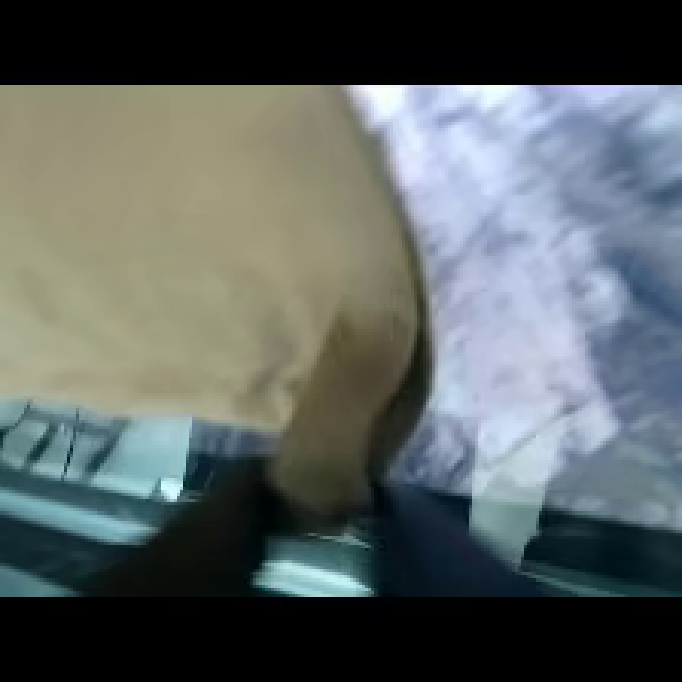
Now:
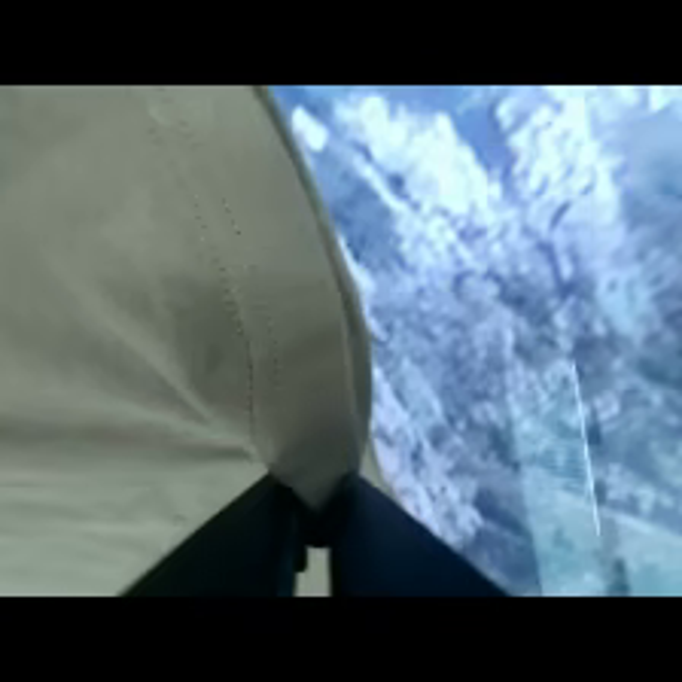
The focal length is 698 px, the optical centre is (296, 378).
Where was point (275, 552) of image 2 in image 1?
on the gripper
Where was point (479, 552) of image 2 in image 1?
[640, 437]
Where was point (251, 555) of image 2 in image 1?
on the gripper
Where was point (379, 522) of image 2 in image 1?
on the gripper
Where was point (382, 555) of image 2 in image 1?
on the gripper
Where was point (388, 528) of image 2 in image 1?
on the gripper
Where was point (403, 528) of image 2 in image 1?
on the gripper
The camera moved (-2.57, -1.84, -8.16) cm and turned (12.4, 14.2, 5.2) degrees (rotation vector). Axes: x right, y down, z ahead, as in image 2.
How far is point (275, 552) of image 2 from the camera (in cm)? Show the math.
Match in image 1: it moves with the camera, so can't triangulate
Estimated depth ~ 11.3 cm
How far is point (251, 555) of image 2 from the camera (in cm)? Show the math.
Match in image 1: it moves with the camera, so can't triangulate
Estimated depth ~ 10.9 cm
